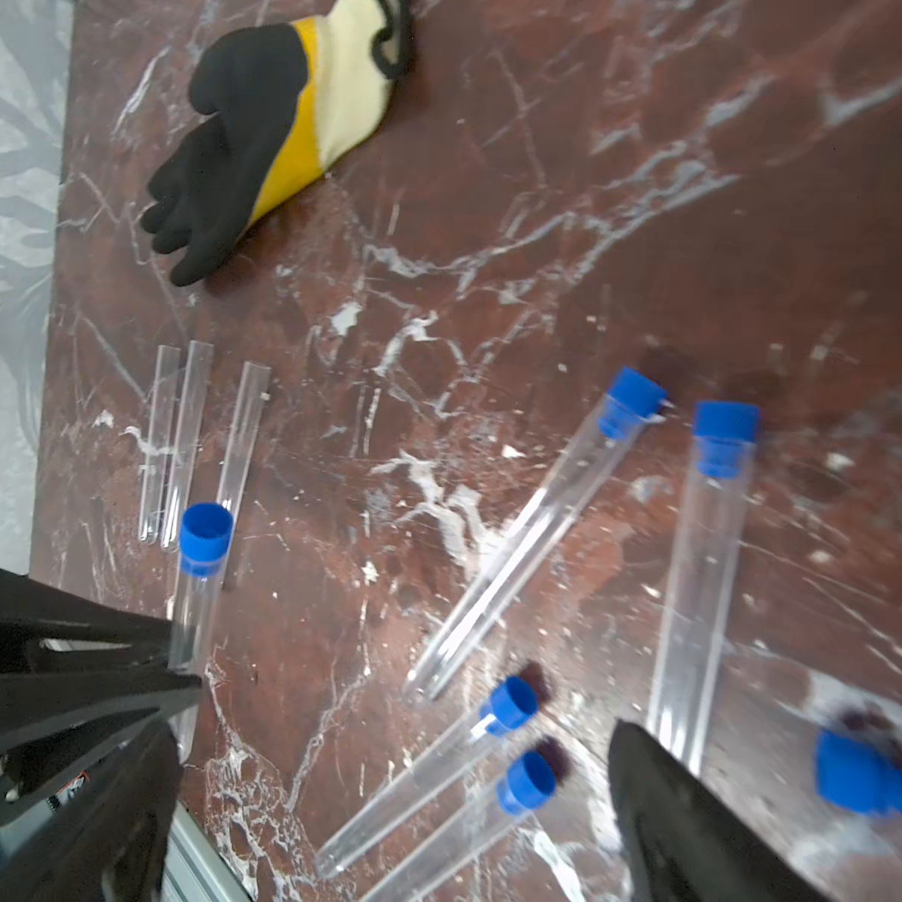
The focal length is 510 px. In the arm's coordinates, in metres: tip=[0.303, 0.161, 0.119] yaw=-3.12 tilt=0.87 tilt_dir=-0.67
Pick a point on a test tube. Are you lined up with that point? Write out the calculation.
Test tube: pixel (608, 434)
Where the gripper would land if lowered straight down: (606, 622)
Error right in the image: about 0.005 m
Error up in the image: about 0.061 m
Image right, in the arm's axes = (cos(yaw), sin(yaw)) = (cos(-3.12), sin(-3.12)) = (-1.000, -0.022)
Image up, in the arm's axes = (-sin(yaw), cos(yaw)) = (0.022, -1.000)
Move = error right * image right + error up * image up = 0.005 * (-1.000, -0.022) + 0.061 * (0.022, -1.000) = (-0.004, -0.061) m
New position = tip + move = (0.303, 0.161) + (-0.004, -0.061) = (0.299, 0.100) m
Distance to move = sqrt((-0.004)^2 + (-0.061)^2) = 0.061 m
Lined up (within 0.02 m)? 0.061 >= 0.02, so no
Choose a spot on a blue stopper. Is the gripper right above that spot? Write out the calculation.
Blue stopper: pixel (528, 784)
Where the gripper would land if lowered straight down: (606, 622)
Error right in the image: about -0.023 m
Error up in the image: about -0.056 m
Image right, in the arm's axes = (cos(yaw), sin(yaw)) = (cos(-3.12), sin(-3.12)) = (-1.000, -0.022)
Image up, in the arm's axes = (-sin(yaw), cos(yaw)) = (0.022, -1.000)
Move = error right * image right + error up * image up = -0.023 * (-1.000, -0.022) + (-0.056) * (0.022, -1.000) = (0.022, 0.057) m
New position = tip + move = (0.303, 0.161) + (0.022, 0.057) = (0.325, 0.218) m
Distance to move = sqrt(0.022^2 + 0.057^2) = 0.061 m
Lined up (within 0.02 m)? 0.061 >= 0.02, so no
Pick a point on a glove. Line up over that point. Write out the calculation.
Glove: pixel (292, 86)
Where the gripper would land if lowered straight down: (606, 622)
Error right in the image: about -0.159 m
Error up in the image: about 0.247 m
Image right, in the arm's axes = (cos(yaw), sin(yaw)) = (cos(-3.12), sin(-3.12)) = (-1.000, -0.022)
Image up, in the arm's axes = (-sin(yaw), cos(yaw)) = (0.022, -1.000)
Move = error right * image right + error up * image up = -0.159 * (-1.000, -0.022) + 0.247 * (0.022, -1.000) = (0.164, -0.244) m
New position = tip + move = (0.303, 0.161) + (0.164, -0.244) = (0.467, -0.083) m
Distance to move = sqrt(0.164^2 + (-0.244)^2) = 0.294 m
Already lined up (within 0.02 m)? 0.294 >= 0.02, so no
